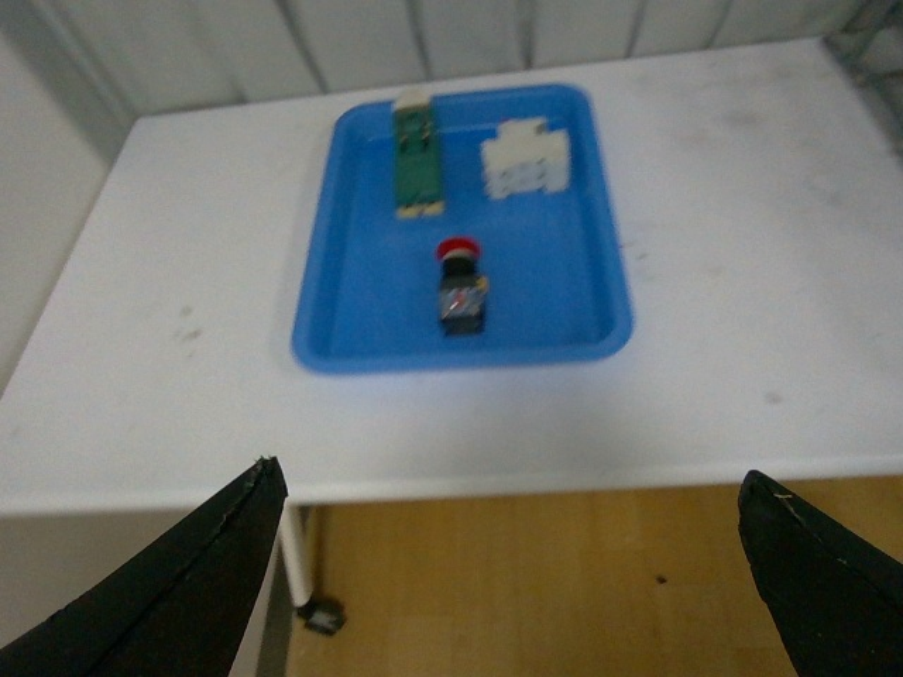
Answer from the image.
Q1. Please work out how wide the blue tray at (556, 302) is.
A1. 253 millimeters.

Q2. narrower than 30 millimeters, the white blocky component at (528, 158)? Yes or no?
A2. No.

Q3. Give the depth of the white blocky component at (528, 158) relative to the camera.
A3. 505 millimeters.

